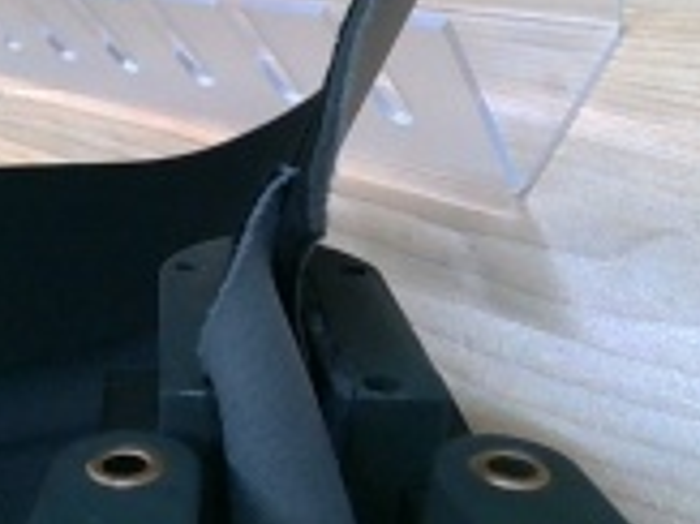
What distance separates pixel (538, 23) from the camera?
Roughly 29.5 cm.
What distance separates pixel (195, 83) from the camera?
Roughly 30.9 cm.
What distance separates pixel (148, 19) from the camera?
Roughly 28.8 cm.
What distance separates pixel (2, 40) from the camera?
Roughly 37.4 cm.
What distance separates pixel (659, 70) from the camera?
Roughly 27.2 cm.
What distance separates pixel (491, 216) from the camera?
Roughly 26.5 cm.
